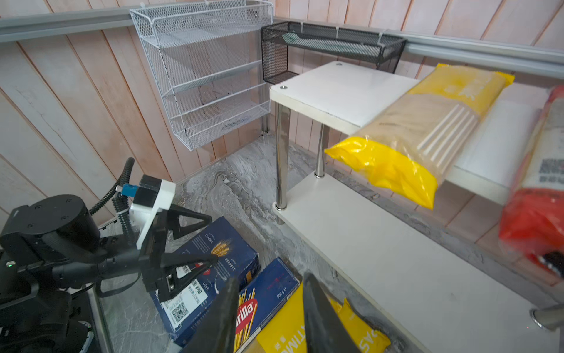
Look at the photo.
Point the gripper at the narrow Barilla box at pixel (268, 294): going by the camera picture, up or down? down
Is the narrow Barilla box at pixel (268, 294) beyond where the jaws end up after a 100 mm advance along their pointing direction? Return a boolean. true
